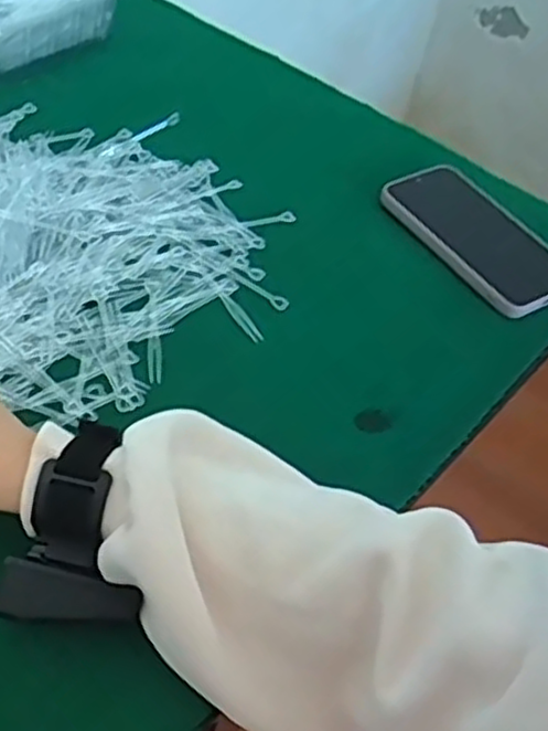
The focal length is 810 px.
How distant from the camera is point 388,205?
0.67 meters

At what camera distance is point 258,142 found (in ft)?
2.38

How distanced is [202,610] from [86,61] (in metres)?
0.58

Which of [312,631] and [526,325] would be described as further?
[526,325]

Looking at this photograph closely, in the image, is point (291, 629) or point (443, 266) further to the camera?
point (443, 266)

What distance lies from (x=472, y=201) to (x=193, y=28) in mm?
336

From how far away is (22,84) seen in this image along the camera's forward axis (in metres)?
0.73

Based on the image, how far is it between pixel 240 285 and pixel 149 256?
70 millimetres

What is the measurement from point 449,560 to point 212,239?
1.066 ft

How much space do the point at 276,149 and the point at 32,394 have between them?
1.086 feet

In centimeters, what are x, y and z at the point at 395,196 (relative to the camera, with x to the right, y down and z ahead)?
(9.4, -13.1, 66.8)

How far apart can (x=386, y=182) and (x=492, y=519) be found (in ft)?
3.13

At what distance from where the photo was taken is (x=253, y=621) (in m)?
0.37

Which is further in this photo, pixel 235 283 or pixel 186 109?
pixel 186 109

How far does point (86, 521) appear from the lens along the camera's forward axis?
38.3 centimetres

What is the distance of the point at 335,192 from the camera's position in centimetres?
69.1

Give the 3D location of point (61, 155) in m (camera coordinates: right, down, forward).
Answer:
(-0.171, -0.166, 0.652)

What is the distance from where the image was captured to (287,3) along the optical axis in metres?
1.37

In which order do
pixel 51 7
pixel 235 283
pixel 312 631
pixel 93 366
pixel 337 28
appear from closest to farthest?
pixel 312 631, pixel 93 366, pixel 235 283, pixel 51 7, pixel 337 28

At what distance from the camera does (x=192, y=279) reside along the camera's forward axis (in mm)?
584

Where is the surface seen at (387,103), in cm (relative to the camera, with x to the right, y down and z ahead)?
(20.9, -48.9, 161.9)

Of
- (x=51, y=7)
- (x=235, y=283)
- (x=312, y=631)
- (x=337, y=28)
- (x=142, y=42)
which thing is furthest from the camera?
(x=337, y=28)

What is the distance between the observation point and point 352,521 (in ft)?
1.28
